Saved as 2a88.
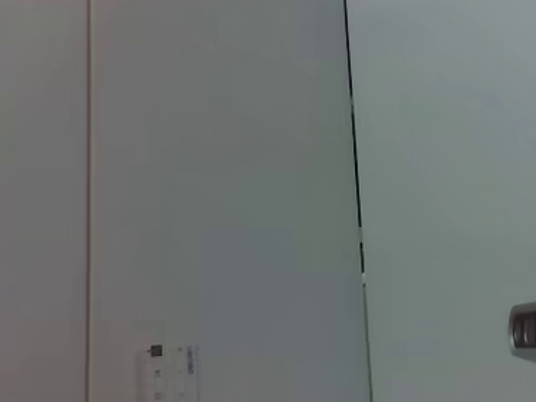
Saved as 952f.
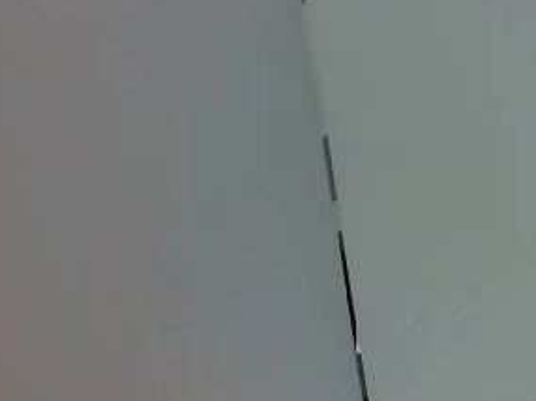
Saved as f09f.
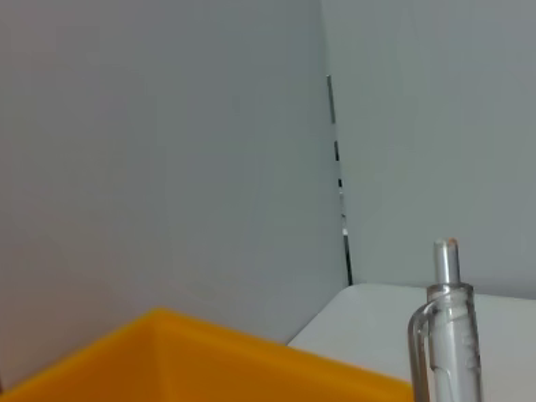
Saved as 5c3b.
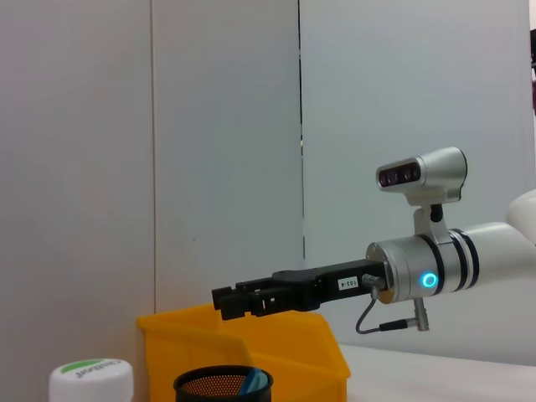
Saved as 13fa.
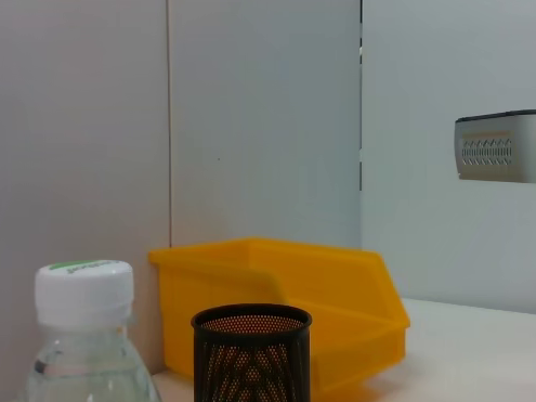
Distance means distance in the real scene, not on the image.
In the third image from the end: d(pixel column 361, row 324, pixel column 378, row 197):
12.2 centimetres
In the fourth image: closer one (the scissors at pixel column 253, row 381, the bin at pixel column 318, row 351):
the scissors
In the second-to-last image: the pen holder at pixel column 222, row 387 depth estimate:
46.3 centimetres
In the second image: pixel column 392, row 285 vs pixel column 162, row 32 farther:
pixel column 392, row 285
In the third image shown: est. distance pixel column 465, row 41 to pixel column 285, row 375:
36.3 centimetres
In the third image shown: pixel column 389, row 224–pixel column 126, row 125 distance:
33.8 centimetres
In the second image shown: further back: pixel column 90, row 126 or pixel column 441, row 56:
pixel column 441, row 56
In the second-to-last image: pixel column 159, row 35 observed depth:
67.1 centimetres
